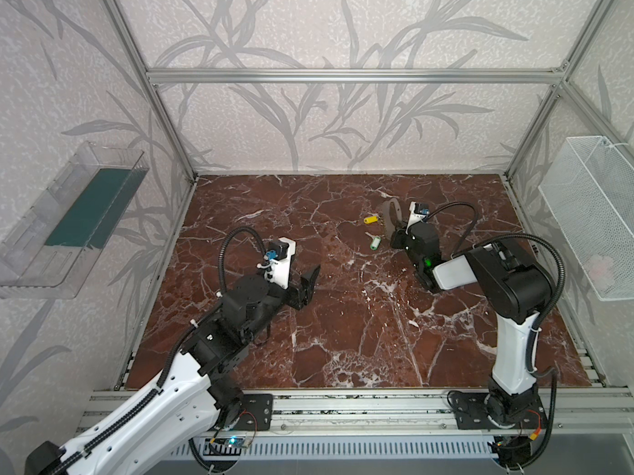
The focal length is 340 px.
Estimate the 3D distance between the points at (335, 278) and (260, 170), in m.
0.537
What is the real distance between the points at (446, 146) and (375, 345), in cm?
73.0
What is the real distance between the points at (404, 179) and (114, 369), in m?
1.033
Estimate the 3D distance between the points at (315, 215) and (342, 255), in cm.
18.0
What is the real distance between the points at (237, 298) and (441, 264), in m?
0.453
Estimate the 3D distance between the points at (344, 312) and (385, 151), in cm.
59.3
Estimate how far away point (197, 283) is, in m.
0.966
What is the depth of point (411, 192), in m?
1.186
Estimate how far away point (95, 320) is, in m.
0.795
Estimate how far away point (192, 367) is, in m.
0.513
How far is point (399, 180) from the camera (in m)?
1.224
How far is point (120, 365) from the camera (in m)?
0.866
